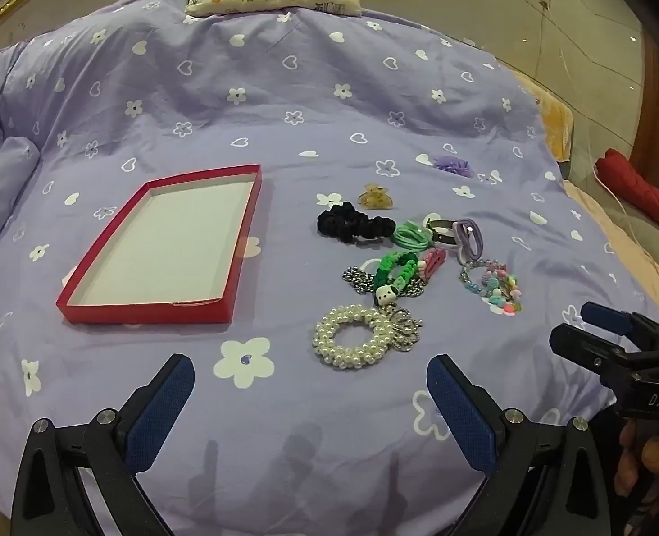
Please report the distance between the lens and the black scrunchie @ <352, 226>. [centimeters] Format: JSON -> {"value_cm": 30.9}
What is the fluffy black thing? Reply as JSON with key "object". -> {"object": "scrunchie"}
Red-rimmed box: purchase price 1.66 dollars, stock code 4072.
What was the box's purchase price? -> The box's purchase price was 1.66 dollars.
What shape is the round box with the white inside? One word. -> Rectangular
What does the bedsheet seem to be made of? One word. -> Fabric
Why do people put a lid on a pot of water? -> A lid traps heat so the water boils faster.
